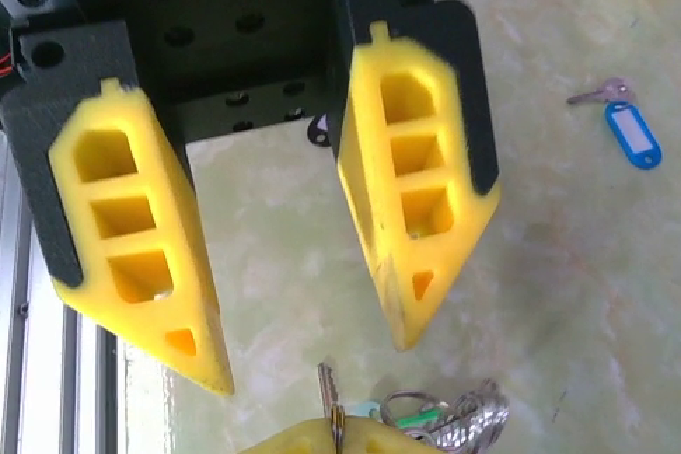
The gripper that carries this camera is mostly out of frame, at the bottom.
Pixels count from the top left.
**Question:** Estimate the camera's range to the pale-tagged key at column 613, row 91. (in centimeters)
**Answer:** 35

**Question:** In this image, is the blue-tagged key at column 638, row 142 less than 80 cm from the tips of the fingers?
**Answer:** Yep.

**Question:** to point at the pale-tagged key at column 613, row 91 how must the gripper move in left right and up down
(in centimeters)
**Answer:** 18 to the right; 1 up

